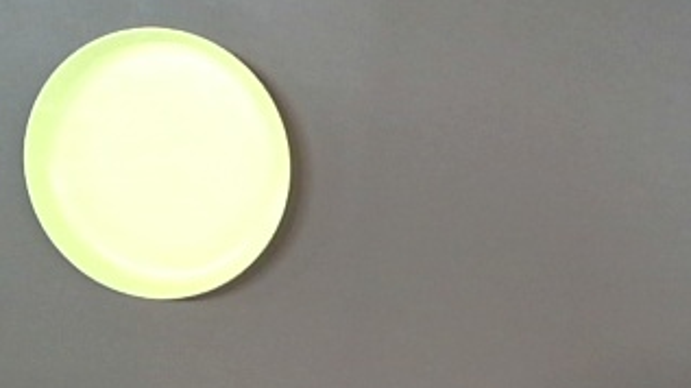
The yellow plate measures 19 cm across.
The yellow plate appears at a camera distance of 59 cm.
